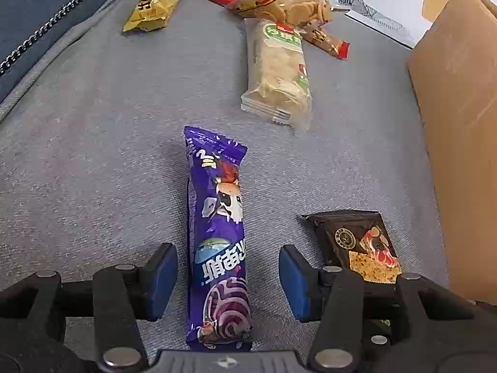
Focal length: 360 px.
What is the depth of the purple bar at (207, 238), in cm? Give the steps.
Physical span: about 2.6 cm
Edges: (187, 239), (244, 238)
Apparent span = sqrt((244 - 187)^2 + (239 - 238)^2) = 57 px
Distance = focal length * physical span / apparent span = 360 * 2.6 / 57 = 16.4 cm
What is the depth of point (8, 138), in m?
0.17
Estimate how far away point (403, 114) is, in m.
0.33
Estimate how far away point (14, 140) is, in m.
0.18
